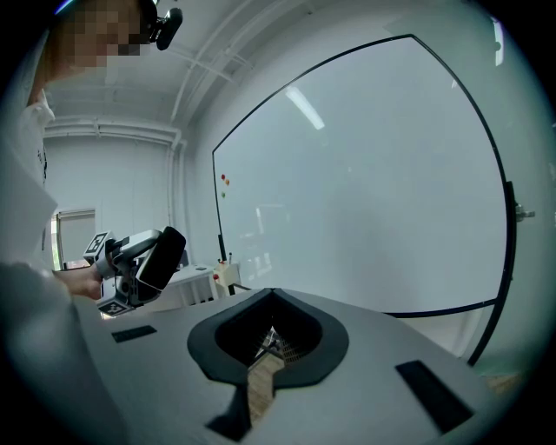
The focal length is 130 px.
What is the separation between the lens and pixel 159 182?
1.66m

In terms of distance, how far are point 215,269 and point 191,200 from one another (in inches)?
74.16

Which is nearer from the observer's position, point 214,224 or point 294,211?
point 294,211

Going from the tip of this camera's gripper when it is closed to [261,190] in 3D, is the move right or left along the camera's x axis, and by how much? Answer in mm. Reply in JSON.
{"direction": "left", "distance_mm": 56}

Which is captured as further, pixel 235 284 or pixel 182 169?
pixel 182 169

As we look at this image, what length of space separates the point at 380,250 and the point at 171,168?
275.2cm

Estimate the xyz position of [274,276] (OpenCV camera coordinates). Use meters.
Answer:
(-0.013, 0.237, 0.525)

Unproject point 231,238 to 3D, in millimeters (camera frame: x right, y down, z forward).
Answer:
(-253, 101, 701)

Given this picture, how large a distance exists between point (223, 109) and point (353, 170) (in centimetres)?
212.3

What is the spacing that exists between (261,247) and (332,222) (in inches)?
12.63

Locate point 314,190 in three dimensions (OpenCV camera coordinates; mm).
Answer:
(117, -92, 394)

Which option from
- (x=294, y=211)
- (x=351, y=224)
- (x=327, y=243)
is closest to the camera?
(x=351, y=224)

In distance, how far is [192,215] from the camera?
6.583 feet

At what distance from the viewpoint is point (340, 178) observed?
344 mm

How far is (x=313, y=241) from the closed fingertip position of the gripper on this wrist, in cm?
32.7

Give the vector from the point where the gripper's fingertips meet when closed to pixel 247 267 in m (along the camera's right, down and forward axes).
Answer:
(-0.145, 0.186, 0.529)

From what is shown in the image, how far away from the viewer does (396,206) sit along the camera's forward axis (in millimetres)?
260

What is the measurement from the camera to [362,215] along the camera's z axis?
1.035 ft

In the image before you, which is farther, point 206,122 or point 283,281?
point 206,122

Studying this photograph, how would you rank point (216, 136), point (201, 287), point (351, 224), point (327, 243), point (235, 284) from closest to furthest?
point (351, 224)
point (327, 243)
point (235, 284)
point (216, 136)
point (201, 287)

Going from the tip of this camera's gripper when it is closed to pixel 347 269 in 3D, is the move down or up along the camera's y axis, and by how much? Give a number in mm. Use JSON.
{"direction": "down", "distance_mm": 93}

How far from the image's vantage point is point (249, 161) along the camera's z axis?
0.57 meters

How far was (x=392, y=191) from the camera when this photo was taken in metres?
0.26

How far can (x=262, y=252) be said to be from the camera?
0.56 metres

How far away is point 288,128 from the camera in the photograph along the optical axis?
428mm

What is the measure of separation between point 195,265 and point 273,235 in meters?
1.83

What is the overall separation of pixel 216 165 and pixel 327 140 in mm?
692
